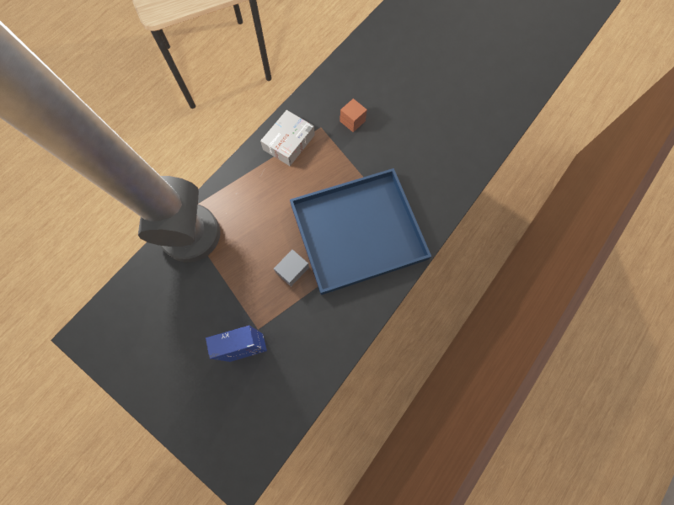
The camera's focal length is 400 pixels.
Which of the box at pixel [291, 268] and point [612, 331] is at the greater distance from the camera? Point [612, 331]
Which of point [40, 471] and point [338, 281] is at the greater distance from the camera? Point [40, 471]
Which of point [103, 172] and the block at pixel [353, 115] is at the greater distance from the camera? The block at pixel [353, 115]
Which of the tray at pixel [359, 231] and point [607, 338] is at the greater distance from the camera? Point [607, 338]
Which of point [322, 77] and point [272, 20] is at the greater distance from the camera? Point [272, 20]
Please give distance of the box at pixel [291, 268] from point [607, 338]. 1357 mm
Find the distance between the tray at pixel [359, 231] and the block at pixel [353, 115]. 306 mm
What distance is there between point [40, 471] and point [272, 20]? 2155 mm
